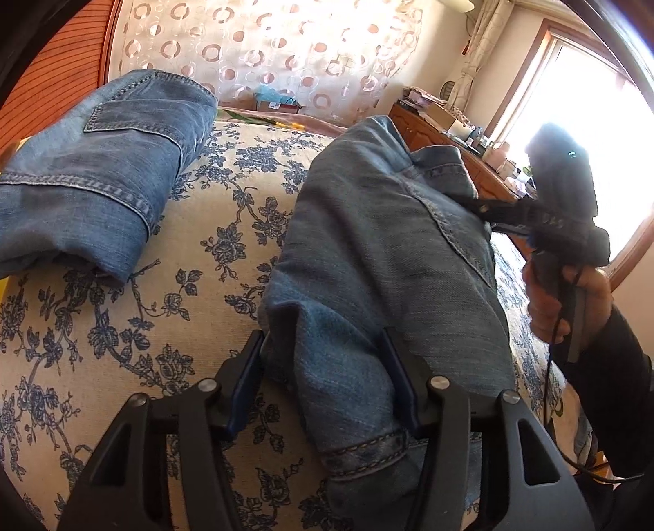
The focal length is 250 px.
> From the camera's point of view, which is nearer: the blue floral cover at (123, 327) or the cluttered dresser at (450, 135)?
blue floral cover
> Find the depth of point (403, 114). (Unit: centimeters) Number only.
176.4
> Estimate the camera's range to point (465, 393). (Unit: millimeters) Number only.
65
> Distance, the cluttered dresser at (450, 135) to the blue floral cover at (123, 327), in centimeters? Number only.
193.5
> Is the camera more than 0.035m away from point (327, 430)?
Yes
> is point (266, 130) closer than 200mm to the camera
No
